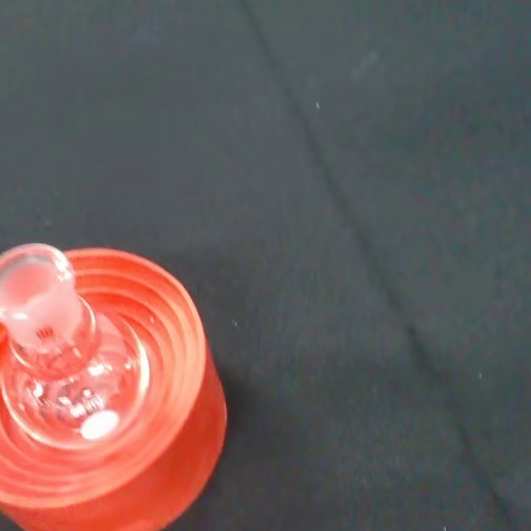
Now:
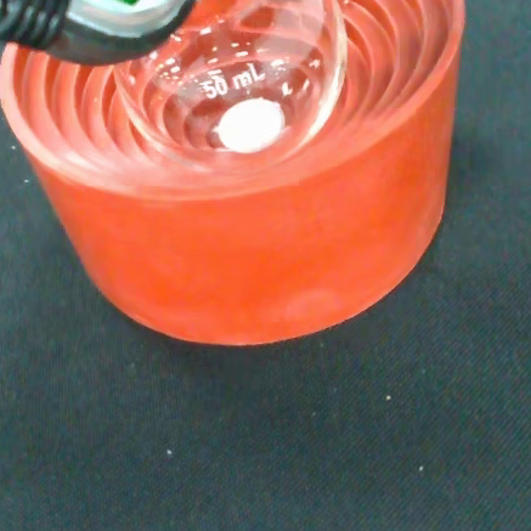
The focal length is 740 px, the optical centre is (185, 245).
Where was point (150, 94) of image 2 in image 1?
[26, 403]
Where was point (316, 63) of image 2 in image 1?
[124, 386]
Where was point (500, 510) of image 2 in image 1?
out of view
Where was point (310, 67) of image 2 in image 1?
[121, 388]
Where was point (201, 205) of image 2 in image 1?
[50, 506]
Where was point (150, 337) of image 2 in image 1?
out of view
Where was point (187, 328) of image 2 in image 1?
out of view
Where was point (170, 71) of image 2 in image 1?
[37, 390]
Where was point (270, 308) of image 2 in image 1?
out of view
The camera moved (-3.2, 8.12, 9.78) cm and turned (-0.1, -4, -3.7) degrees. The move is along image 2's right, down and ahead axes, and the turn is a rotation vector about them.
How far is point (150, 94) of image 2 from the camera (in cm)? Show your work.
Same point in image 1: (26, 403)
Lens distortion: small
Without the rotation = (26, 403) rotated by (0.1, 4, 3.7) degrees = (70, 391)
Parallax in y = 391 - 94 = 297 px
Pixels from centre = 391 - 245 = 146 px
Depth = (focal length × move down - pixels from centre × move ahead) / parallax = (740 × 8.12 - 146 × 9.78) / 297 = (6008.8 - 1427.88) / 297 = 4580.92 / 297 = 15.4 cm
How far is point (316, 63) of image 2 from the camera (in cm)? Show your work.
Same point in image 1: (124, 386)
Lens distortion: small
Without the rotation = (124, 386) rotated by (0.1, 4, 3.7) degrees = (167, 382)
Parallax in y = 382 - 63 = 319 px
Pixels from centre = 382 - 245 = 137 px
Depth = (focal length × move down - pixels from centre × move ahead) / parallax = (740 × 8.12 - 137 × 9.78) / 319 = (6008.8 - 1339.86) / 319 = 4668.94 / 319 = 14.6 cm
